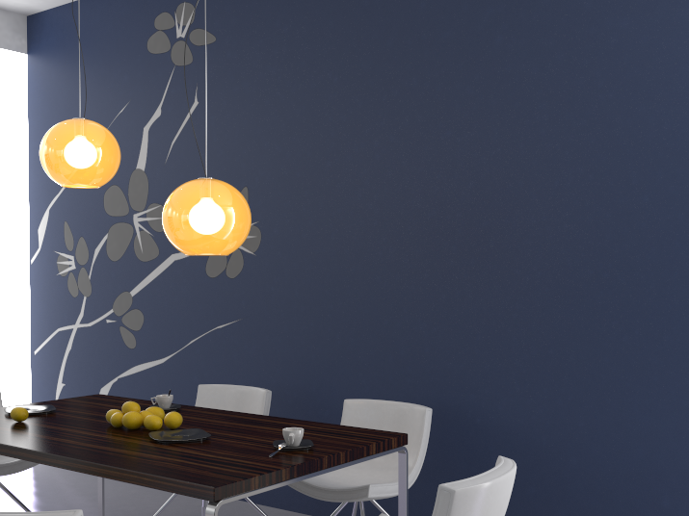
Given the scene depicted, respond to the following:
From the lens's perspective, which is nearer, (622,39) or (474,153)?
(622,39)

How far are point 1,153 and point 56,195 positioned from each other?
764 mm

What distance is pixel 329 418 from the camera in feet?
16.4

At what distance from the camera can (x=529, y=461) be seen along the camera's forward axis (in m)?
4.24

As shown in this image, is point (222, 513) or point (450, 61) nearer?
point (450, 61)

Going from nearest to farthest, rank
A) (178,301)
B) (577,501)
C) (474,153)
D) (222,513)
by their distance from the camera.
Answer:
(577,501) → (474,153) → (222,513) → (178,301)

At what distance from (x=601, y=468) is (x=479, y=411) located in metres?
0.68

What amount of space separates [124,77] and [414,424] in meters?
3.46

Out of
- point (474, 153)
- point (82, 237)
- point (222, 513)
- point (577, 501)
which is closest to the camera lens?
point (577, 501)

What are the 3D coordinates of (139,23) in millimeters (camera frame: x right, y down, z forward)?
(-1432, -1634, 6048)

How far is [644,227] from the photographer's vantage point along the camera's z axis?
3.93 metres

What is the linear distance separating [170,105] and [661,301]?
3.51 metres

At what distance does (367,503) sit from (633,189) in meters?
2.27

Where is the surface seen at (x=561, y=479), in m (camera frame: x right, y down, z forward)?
(1.06, 1.09, 4.14)

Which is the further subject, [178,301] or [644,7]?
[178,301]

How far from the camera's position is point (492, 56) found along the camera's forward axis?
173 inches

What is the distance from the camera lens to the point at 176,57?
581 cm

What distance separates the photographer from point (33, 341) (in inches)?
267

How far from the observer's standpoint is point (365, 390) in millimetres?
4842

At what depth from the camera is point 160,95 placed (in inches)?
233

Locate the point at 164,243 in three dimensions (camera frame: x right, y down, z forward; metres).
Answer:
(-1.24, -0.10, 5.87)

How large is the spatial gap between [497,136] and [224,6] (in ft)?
7.16

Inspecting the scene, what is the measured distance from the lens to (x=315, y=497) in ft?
12.7
